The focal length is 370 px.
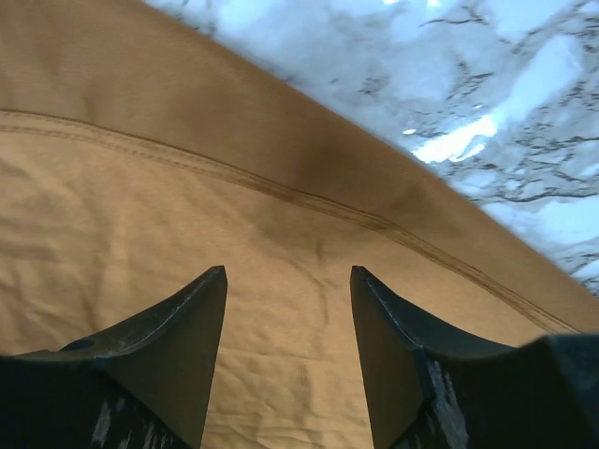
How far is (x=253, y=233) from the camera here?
0.17 metres

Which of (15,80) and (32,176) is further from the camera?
(32,176)

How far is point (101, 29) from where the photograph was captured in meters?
0.14

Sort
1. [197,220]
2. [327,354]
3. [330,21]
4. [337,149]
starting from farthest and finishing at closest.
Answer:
[327,354], [197,220], [337,149], [330,21]

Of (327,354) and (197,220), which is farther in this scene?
(327,354)

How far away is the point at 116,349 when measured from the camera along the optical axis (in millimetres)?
70

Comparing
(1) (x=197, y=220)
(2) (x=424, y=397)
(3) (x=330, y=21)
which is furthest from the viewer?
(1) (x=197, y=220)

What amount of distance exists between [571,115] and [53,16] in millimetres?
197

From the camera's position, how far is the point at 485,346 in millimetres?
68

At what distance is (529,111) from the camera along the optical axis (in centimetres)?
13.7

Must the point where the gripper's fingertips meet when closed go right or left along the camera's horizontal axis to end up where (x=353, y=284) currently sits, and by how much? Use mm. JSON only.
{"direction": "right", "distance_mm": 26}

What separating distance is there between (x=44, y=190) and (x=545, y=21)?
0.711 ft

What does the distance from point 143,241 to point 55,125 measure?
0.06 m

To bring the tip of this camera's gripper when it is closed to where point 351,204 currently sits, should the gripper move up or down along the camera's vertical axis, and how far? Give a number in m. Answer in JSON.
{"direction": "up", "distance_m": 0.029}

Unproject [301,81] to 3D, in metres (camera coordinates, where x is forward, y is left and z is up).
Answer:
(0.139, 0.000, 0.055)

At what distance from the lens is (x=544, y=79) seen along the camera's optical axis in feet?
0.43

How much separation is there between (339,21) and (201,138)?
7.0 cm

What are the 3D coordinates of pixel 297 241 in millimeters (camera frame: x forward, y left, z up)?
(174, 2, -7)

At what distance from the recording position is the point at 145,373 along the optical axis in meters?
0.07

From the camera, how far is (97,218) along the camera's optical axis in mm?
177

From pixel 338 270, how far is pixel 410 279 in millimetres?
35

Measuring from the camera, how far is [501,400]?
0.04 metres

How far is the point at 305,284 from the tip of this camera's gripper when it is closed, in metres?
0.04

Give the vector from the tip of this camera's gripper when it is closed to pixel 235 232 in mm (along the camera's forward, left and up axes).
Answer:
(25, 26, 17)

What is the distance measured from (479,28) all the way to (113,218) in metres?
0.17

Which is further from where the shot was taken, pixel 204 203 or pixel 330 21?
pixel 204 203

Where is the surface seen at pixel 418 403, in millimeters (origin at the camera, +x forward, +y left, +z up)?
(64, -20, -31)
